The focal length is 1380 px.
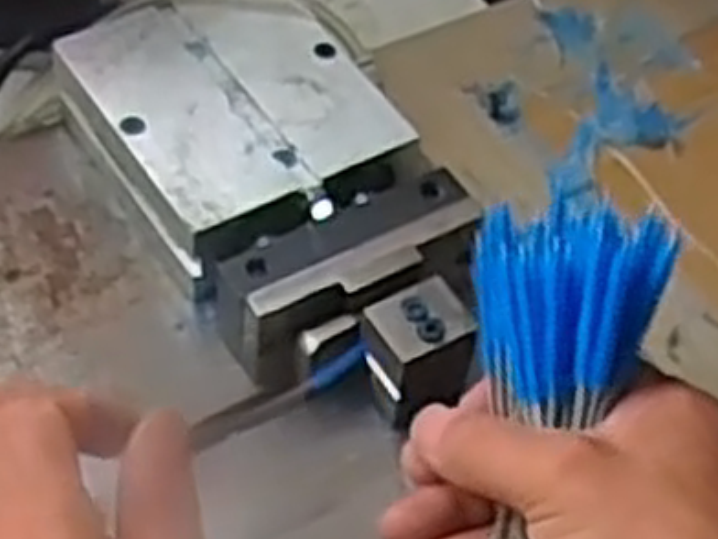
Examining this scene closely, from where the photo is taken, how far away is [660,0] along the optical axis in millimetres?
655

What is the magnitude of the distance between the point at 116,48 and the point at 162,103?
0.035 m

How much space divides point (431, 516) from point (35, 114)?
24.5cm

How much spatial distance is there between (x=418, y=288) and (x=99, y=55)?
6.26 inches

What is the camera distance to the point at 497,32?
62.1 cm

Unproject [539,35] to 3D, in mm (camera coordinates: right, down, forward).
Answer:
(80, -104, 624)

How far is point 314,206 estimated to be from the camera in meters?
0.488

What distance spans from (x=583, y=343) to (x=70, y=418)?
151mm

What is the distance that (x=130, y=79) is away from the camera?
0.519 meters

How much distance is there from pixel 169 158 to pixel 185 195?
20 mm

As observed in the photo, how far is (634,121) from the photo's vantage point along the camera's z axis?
1.935ft

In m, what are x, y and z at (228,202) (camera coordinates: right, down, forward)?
(-0.046, -0.023, 0.482)

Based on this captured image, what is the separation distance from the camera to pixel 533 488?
38.8cm

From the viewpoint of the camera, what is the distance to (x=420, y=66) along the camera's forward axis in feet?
1.989

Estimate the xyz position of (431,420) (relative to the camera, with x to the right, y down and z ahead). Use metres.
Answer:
(0.023, 0.048, 0.438)

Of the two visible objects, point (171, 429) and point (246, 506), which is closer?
point (171, 429)

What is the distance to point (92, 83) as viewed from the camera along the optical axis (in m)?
0.515

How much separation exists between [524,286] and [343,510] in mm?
99

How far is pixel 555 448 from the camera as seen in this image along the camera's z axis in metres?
0.391
